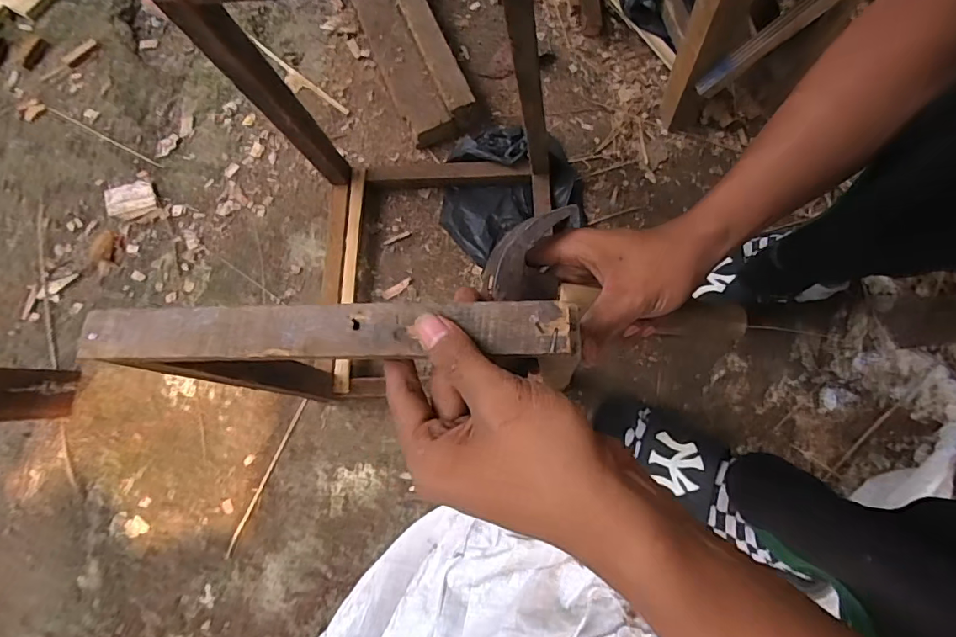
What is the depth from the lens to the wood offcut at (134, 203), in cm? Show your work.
Edges: (105, 209), (156, 194)
Actual size across the view ≈ 7.5 cm
Apparent size = √((156 - 105)² + (209 - 194)²) = 53 px
Focal length ≈ 490 px
Distance from the camera = focal length · actual size / apparent size = 490 · 7.5 / 53 = 69.3 cm
